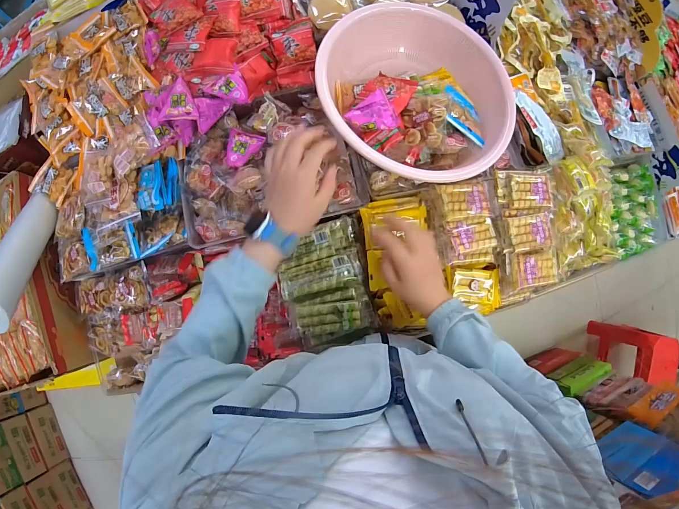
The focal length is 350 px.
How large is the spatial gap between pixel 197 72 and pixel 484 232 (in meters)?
0.541

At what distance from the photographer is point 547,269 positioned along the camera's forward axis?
541 millimetres

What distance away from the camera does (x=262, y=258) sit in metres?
0.423

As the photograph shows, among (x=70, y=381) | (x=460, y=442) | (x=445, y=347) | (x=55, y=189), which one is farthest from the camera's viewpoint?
(x=70, y=381)

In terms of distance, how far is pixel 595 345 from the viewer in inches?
56.39

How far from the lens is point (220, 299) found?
397 mm

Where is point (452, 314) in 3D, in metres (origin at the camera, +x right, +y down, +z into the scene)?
(0.157, 0.081, 0.469)

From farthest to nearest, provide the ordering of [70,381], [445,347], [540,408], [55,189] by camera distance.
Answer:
[70,381] → [55,189] → [445,347] → [540,408]

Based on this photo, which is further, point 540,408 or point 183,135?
point 183,135

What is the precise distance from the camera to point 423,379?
309mm

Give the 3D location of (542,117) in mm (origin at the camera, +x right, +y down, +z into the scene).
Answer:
(406, -276, 579)

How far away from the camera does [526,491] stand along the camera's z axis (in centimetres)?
18.1

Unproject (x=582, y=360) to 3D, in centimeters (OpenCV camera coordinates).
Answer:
(110.1, 45.1, 125.8)

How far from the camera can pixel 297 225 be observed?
42.6 centimetres

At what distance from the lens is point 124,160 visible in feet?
1.595

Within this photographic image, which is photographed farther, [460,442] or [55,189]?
[55,189]

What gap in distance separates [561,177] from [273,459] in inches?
25.93

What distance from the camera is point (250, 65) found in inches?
21.20

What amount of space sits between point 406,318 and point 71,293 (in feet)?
2.313

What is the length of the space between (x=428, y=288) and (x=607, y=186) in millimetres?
505

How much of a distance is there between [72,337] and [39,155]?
17.20 inches

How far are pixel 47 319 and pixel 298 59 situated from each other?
695mm

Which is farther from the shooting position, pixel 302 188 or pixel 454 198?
pixel 454 198
